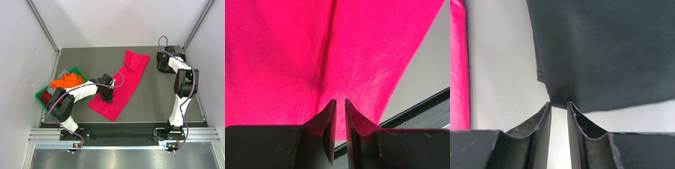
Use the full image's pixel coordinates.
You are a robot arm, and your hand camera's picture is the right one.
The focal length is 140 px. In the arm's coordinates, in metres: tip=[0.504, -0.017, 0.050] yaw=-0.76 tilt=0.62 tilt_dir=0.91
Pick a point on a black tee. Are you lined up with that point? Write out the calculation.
Black tee: at (601, 52)
Where the gripper would land, going straight down: (559, 100)
Offset right in the image ≈ 0.042 m
Offset up in the image ≈ 0.054 m
Image right, in the arm's axes = (cos(yaw), sin(yaw)) = (cos(-0.76), sin(-0.76)) = (0.725, -0.689)
Image up, in the arm's axes = (-sin(yaw), cos(yaw)) = (0.689, 0.725)
Move = offset right × image right + offset up × image up = 0.042 × (0.725, -0.689) + 0.054 × (0.689, 0.725) = (0.068, 0.010) m
Goal = tip + move = (0.504, -0.017) + (0.068, 0.010) = (0.572, -0.007) m
Distance to move = √(0.068² + 0.010²) = 0.069 m
Lined up (within 0.02 m)? 0.069 ≥ 0.02, so no
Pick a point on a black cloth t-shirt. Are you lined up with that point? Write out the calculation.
Black cloth t-shirt: at (608, 52)
Where the gripper would land, going straight down: (559, 100)
Offset right in the image ≈ 0.049 m
Offset up in the image ≈ 0.054 m
Image right, in the arm's axes = (cos(yaw), sin(yaw)) = (cos(-0.76), sin(-0.76)) = (0.725, -0.689)
Image up, in the arm's axes = (-sin(yaw), cos(yaw)) = (0.689, 0.725)
Move = offset right × image right + offset up × image up = 0.049 × (0.725, -0.689) + 0.054 × (0.689, 0.725) = (0.073, 0.005) m
Goal = tip + move = (0.504, -0.017) + (0.073, 0.005) = (0.577, -0.012) m
Distance to move = √(0.073² + 0.005²) = 0.073 m
Lined up (within 0.02 m)? 0.073 ≥ 0.02, so no
